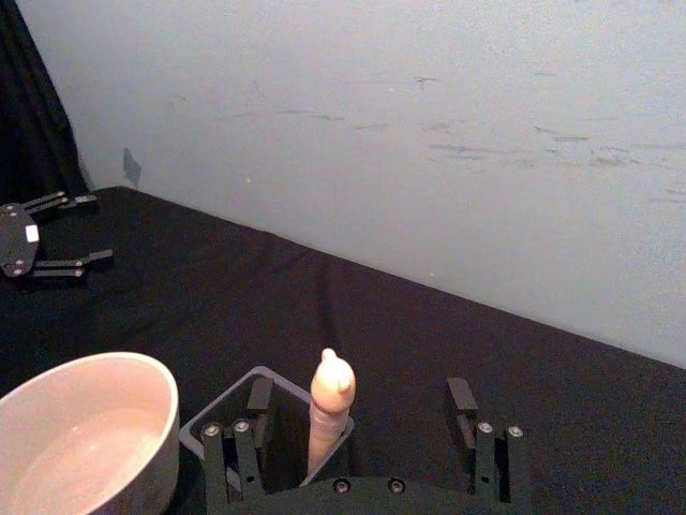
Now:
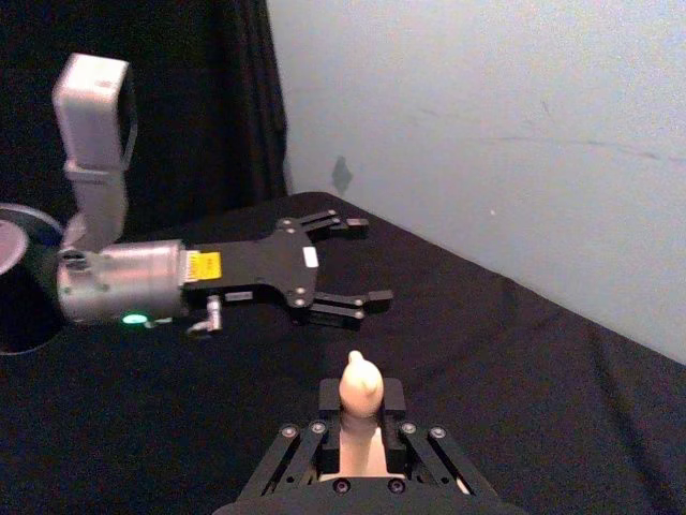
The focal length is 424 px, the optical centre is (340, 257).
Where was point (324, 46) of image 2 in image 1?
[80, 41]
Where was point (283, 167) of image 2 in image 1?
[78, 166]
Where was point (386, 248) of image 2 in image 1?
[172, 227]
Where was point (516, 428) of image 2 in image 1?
[249, 343]
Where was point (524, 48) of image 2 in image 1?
[229, 38]
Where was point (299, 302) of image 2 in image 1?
[17, 271]
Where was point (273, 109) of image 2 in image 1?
[50, 109]
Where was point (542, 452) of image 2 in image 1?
[266, 354]
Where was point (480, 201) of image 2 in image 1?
[238, 171]
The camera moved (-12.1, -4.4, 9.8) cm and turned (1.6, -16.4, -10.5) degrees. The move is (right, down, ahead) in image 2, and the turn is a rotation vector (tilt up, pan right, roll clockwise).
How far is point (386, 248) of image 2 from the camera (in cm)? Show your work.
In image 1: (172, 227)
Lens distortion: small
With the camera's turn undone = (172, 227) rotated by (-1.6, 16.4, 10.5) degrees = (307, 223)
Disparity in x = 307 − 386 = -79 px
Pixels from centre = 307 − 340 = -33 px
Depth = (focal length × move right − pixels from centre × move ahead) ÷ disparity = (424 × (-12.1) − (-33) × 9.8) ÷ (-79) = (-5130.4 − (-323.4)) ÷ (-79) = -4807 ÷ (-79) = 60.8 cm
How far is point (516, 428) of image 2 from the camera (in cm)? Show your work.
In image 1: (249, 343)
Lens distortion: small
With the camera's turn undone = (249, 343) rotated by (-1.6, 16.4, 10.5) degrees = (356, 346)
Disparity in x = 356 − 516 = -160 px
Pixels from centre = 356 − 340 = 16 px
Depth = (focal length × move right − pixels from centre × move ahead) ÷ disparity = (424 × (-12.1) − 16 × 9.8) ÷ (-160) = (-5130.4 − 156.8) ÷ (-160) = -5287.2 ÷ (-160) = 33.0 cm
